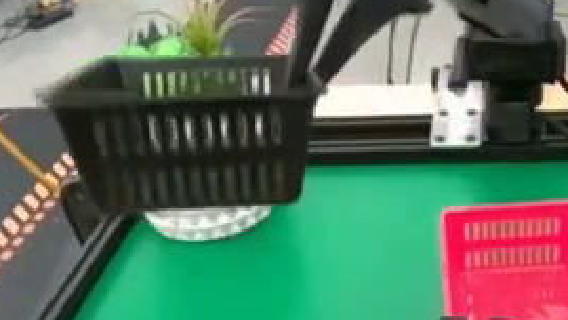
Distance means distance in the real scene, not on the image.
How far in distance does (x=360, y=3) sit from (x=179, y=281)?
0.339 meters

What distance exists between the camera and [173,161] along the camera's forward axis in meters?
0.299

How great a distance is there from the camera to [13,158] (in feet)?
9.264

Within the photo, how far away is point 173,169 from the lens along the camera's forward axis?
301 mm

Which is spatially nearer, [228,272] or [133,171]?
[133,171]

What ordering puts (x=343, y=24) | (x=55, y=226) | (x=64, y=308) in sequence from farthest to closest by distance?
(x=55, y=226) > (x=64, y=308) > (x=343, y=24)

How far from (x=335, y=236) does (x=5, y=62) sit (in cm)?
346.0

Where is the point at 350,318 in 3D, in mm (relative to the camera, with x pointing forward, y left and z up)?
(516, -51, -122)

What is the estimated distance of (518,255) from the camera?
1.696 feet

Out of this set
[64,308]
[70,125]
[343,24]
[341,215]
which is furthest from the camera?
[341,215]

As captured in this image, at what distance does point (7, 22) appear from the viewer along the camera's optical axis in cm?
422.8

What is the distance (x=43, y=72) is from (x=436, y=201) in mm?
3205

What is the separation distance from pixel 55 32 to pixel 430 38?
2.040 metres

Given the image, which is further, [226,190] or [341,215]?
[341,215]

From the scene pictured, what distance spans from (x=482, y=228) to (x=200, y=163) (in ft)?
0.943

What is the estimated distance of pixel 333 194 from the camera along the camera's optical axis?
2.165 ft

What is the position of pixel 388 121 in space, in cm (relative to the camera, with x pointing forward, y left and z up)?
(73.2, -11.3, 4.1)

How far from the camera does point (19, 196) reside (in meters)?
2.575

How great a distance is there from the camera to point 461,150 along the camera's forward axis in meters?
0.664

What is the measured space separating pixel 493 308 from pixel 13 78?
3.373 metres

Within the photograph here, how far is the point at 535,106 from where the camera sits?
2.122 ft

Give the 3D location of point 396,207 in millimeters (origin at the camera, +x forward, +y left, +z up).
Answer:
(624, -105, -44)

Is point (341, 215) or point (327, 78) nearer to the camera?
point (327, 78)
